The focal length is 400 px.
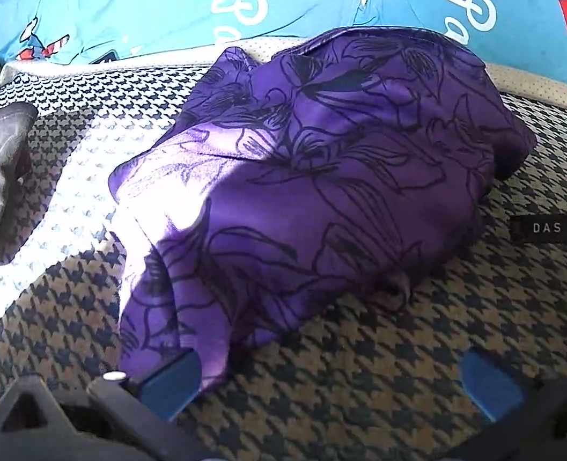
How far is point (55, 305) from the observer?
256 millimetres

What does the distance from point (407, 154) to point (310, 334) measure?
123 millimetres

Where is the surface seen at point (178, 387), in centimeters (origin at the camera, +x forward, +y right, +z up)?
(11.8, -3.5, -4.9)

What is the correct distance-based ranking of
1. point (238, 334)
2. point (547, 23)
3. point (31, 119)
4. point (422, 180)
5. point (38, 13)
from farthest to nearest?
point (38, 13) > point (547, 23) > point (31, 119) > point (422, 180) > point (238, 334)

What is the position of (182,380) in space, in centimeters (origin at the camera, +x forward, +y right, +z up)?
(12.0, -3.4, -4.8)

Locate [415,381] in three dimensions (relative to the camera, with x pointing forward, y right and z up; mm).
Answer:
(208, 75, -86)

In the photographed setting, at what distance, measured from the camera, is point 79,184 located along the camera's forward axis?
354mm

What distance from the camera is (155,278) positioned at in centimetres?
18.4

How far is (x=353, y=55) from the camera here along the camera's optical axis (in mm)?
294

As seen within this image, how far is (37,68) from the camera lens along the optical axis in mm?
550

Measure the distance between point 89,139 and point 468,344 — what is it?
0.418 metres

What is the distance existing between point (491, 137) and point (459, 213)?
0.086m

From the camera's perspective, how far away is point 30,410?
0.074 m

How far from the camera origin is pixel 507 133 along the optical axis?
10.44 inches

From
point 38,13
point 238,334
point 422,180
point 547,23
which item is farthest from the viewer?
point 38,13

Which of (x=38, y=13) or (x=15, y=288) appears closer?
(x=15, y=288)

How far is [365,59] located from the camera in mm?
282

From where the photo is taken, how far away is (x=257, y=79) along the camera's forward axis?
1.118 ft

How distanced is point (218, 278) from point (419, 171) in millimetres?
129

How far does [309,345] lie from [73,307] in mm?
169

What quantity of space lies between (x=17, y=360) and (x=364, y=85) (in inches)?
11.91

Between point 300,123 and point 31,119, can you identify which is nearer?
point 300,123

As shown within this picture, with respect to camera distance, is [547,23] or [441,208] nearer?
[441,208]
